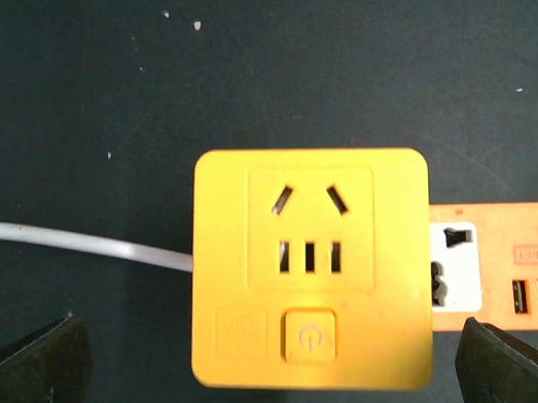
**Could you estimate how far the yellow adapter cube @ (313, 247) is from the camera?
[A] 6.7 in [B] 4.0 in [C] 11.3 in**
B

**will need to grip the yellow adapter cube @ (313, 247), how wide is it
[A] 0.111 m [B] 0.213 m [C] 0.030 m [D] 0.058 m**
D

